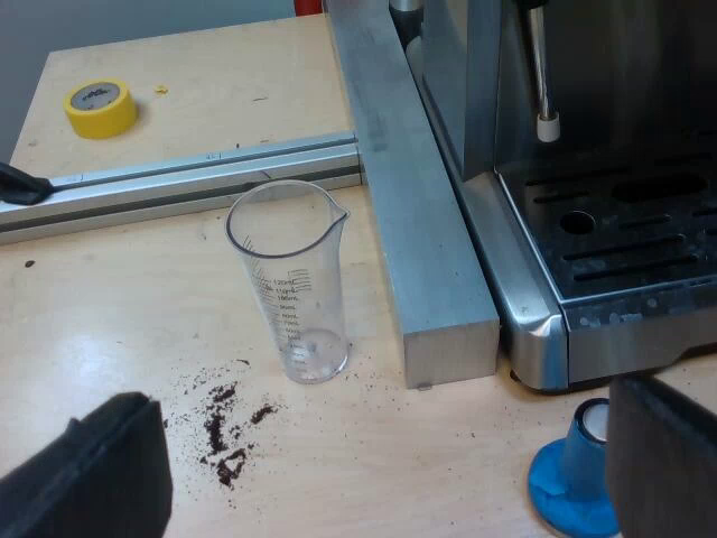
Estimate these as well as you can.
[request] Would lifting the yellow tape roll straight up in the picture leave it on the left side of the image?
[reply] Yes.
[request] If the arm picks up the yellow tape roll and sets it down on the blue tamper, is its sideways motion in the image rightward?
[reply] Yes.
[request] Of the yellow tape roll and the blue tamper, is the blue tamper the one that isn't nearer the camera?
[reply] No.
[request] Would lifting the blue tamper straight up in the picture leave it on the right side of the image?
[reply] Yes.
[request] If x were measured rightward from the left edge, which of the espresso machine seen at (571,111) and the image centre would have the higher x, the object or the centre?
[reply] The object.
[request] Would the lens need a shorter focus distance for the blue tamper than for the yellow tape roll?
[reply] Yes.
